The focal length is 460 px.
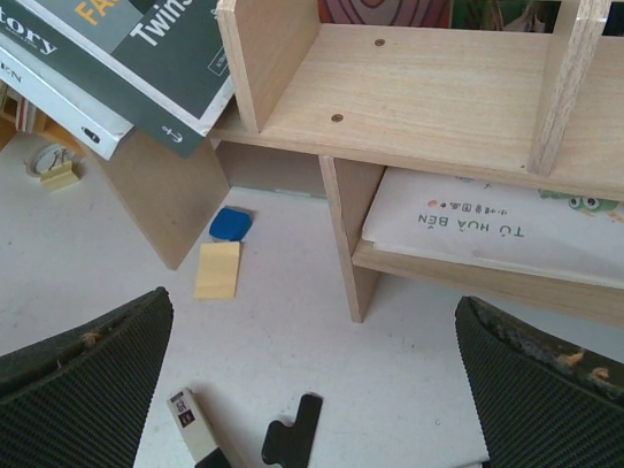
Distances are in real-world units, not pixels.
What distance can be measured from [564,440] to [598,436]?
11 millimetres

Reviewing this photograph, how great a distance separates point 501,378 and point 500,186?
0.308 meters

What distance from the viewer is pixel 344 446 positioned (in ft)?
1.350

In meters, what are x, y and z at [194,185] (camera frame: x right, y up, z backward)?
(-0.147, 0.060, -0.576)

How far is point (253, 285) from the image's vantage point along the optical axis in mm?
543

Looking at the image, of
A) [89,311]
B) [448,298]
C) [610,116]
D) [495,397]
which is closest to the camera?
[495,397]

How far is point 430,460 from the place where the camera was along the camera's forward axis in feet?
1.285

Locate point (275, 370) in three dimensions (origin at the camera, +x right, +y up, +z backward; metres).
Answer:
(-0.038, -0.143, -0.469)

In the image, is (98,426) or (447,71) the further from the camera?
(447,71)

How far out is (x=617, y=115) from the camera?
0.269 m

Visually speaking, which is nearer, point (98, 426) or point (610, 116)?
point (98, 426)

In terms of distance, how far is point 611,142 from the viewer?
25.6cm

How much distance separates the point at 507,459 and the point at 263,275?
0.453 m

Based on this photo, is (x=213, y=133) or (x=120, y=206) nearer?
(x=213, y=133)

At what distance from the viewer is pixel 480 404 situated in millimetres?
127

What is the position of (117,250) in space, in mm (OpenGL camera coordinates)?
(-262, -22, -616)

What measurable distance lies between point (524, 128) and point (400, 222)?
0.451 ft

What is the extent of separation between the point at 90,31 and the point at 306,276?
34.6 cm

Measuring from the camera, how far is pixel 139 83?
0.872 ft

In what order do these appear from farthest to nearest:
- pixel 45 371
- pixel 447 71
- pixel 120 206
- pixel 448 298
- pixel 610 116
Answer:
pixel 120 206 > pixel 448 298 > pixel 447 71 > pixel 610 116 > pixel 45 371

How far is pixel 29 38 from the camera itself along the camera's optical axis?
0.837 ft

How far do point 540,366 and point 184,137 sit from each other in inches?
9.79

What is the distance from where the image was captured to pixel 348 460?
403 millimetres
